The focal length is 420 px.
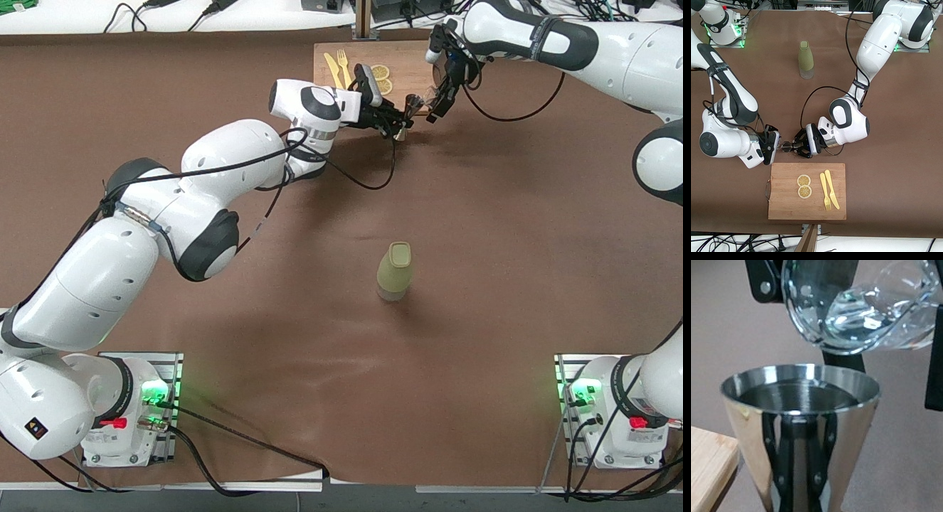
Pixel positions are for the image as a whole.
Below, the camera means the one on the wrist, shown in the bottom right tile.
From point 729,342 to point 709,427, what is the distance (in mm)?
119

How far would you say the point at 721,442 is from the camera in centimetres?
25.6

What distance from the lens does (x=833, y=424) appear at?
10.9 cm

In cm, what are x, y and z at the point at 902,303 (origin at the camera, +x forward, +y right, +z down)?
(16.0, 3.3, -3.2)

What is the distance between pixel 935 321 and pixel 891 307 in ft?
0.06

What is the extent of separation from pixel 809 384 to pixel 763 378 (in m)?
0.02

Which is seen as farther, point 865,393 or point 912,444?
point 912,444

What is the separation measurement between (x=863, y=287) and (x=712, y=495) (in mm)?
137

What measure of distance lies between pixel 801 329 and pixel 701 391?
0.17 meters

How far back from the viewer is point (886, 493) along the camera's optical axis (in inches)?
10.33

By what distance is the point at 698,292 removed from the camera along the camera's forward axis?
1.544ft

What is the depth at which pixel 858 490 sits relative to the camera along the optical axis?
0.26 meters

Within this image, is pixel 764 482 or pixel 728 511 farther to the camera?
pixel 728 511

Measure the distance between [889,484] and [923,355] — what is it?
0.618 feet

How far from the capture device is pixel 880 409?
1.099ft

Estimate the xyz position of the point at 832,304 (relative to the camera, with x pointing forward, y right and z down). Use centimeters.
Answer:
(17.5, 0.6, -3.4)

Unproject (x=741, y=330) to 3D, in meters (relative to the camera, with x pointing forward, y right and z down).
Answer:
(0.411, -0.073, -0.054)

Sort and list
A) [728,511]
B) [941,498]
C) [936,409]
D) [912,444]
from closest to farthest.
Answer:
[936,409] → [728,511] → [941,498] → [912,444]

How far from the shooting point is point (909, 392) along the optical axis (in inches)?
14.16

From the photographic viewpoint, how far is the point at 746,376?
0.14m

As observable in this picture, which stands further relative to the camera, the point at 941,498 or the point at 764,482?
the point at 941,498

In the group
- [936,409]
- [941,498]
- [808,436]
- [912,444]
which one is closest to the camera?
[808,436]

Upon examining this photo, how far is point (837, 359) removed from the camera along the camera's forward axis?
19.7 centimetres
